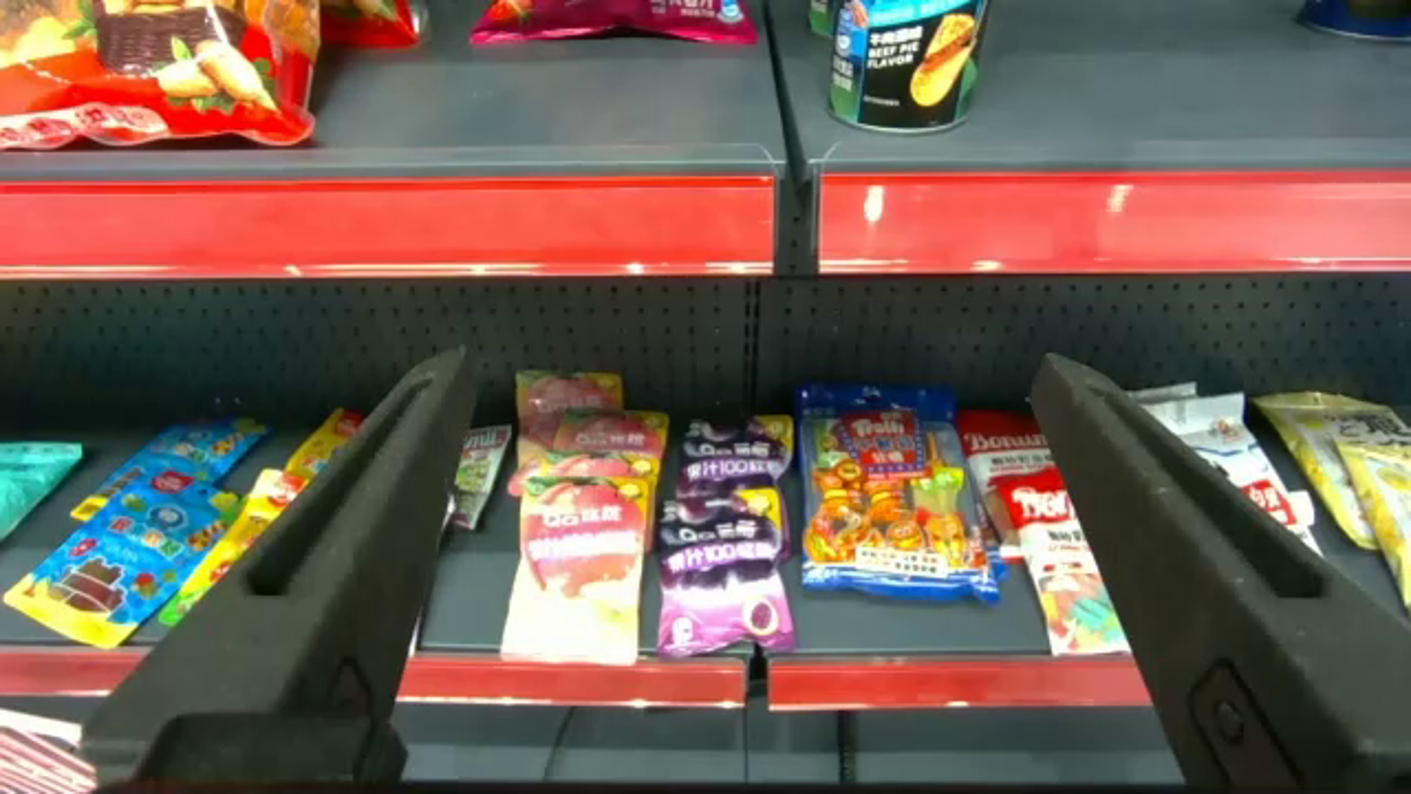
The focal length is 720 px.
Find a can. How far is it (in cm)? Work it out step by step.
Position in the image: (905, 76)
Edges: (832, 66), (977, 66)
Apparent size = 977 − 832 = 145 px
Real size ≈ 6.2 cm
Distance from the camera = focal length × real size / apparent size = 720 × 6.2 / 145 = 30.8 cm
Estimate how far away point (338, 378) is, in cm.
75.7
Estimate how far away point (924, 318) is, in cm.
70.5
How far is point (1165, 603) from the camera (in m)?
0.09
